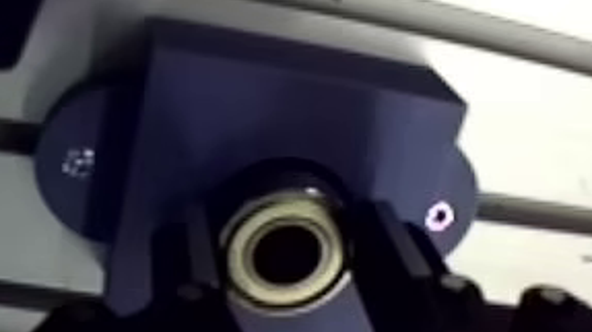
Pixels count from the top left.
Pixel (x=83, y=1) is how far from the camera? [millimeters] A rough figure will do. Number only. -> 181
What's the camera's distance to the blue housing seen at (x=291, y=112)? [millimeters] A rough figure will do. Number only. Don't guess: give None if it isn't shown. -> 176
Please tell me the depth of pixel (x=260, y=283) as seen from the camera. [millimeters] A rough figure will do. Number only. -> 181
